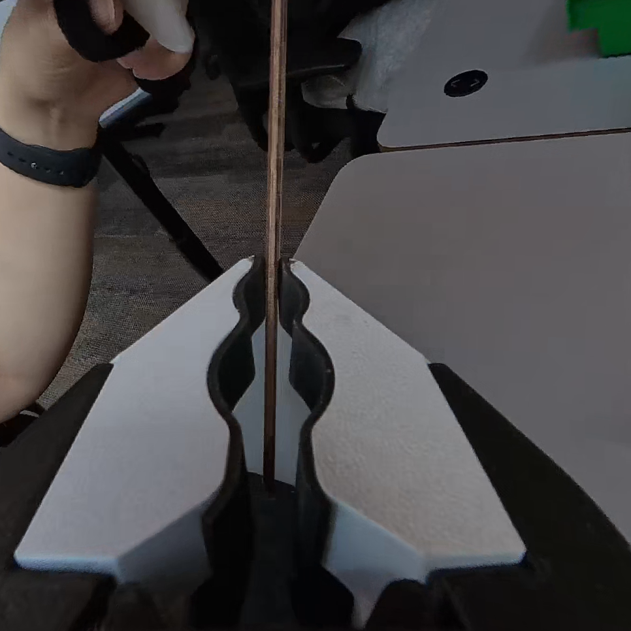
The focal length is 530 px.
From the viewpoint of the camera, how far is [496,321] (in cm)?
29.7

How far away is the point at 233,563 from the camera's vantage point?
0.253 m

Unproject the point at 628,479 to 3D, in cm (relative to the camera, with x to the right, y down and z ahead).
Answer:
(12.9, 6.8, 23.0)

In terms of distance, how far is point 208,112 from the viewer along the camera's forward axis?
7.619ft

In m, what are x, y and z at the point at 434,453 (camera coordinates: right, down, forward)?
(0.017, 0.020, 0.080)

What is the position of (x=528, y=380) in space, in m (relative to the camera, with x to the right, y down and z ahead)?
(0.104, 0.032, 0.271)

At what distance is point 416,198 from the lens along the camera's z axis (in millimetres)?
379

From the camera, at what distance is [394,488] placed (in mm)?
74

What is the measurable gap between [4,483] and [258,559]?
0.201 meters

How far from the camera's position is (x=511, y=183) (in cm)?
35.3

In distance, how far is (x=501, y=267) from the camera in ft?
1.037

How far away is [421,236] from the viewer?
1.167 feet

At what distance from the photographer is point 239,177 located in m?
1.886
